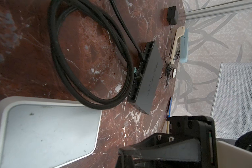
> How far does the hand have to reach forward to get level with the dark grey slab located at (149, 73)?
Something like 0.217m.
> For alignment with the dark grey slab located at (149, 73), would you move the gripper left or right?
Easy: right.
